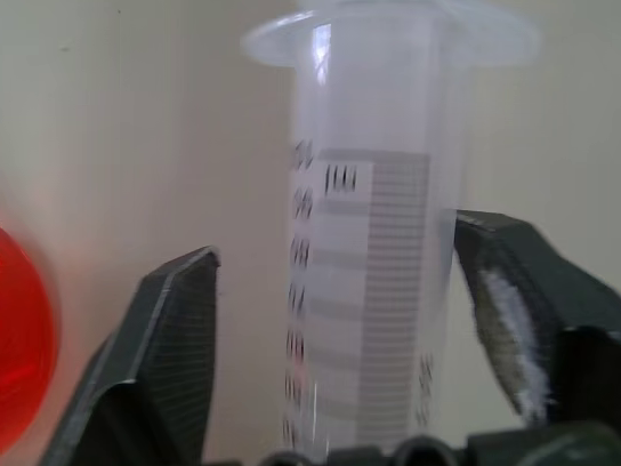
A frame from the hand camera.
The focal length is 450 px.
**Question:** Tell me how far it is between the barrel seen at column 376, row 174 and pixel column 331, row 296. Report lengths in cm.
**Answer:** 2.4 cm

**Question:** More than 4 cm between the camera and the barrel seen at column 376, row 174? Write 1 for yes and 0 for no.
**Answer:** 1

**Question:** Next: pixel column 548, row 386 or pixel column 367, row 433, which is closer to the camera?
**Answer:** pixel column 548, row 386

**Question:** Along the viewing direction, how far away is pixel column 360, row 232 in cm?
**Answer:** 8.2 cm

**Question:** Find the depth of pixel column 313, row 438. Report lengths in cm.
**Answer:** 9.0 cm

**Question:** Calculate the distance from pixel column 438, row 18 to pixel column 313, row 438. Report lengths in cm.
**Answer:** 8.3 cm

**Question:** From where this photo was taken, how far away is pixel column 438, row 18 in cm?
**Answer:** 8.3 cm

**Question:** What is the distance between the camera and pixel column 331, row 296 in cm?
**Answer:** 8.3 cm

